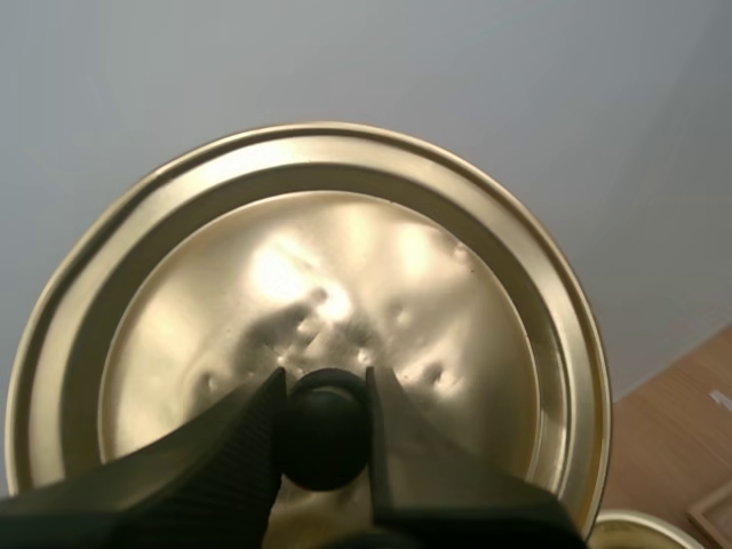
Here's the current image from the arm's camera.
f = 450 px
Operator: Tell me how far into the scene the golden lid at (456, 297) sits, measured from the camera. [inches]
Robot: Close to 5.6 in.
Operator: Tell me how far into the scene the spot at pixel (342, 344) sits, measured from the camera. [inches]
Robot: Close to 5.6 in.
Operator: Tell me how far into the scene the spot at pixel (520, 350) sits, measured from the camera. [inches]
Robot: Close to 5.6 in.
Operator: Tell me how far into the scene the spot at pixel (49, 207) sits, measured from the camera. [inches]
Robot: Close to 12.1 in.
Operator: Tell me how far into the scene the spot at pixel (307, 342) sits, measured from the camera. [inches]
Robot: Close to 5.5 in.
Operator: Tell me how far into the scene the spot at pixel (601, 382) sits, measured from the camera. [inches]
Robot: Close to 5.1 in.
